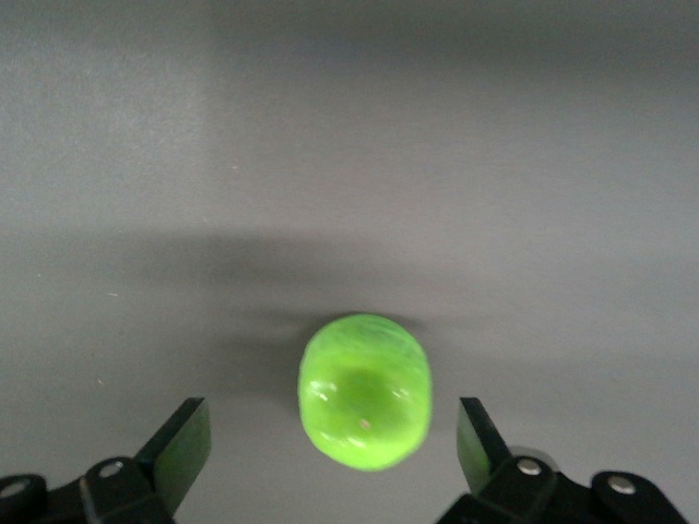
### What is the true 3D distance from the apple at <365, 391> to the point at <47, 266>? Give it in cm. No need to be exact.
Estimated: 20 centimeters.

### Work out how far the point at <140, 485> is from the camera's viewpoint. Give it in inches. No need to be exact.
Depth: 4 inches.

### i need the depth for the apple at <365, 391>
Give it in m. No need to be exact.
Close to 0.19 meters.

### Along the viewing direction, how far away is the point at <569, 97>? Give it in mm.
About 227 millimeters from the camera.

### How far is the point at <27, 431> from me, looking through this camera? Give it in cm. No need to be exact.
Estimated at 27 centimeters.

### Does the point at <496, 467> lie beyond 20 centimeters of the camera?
no

